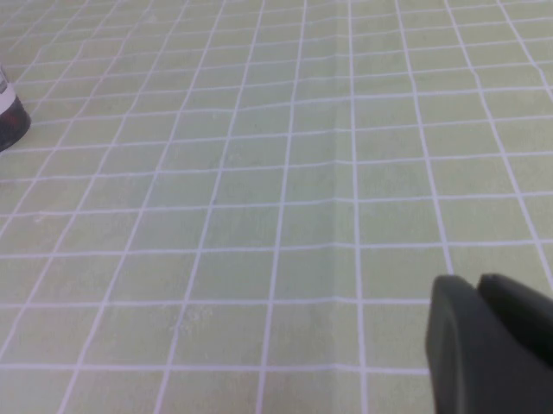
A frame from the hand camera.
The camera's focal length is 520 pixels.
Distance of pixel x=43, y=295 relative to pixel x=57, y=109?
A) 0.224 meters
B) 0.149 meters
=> A
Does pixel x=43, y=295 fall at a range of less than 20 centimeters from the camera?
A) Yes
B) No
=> B
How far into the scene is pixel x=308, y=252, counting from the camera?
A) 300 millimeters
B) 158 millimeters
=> A
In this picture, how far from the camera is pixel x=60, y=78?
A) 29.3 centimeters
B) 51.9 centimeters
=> B
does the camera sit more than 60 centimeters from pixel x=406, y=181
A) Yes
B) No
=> B
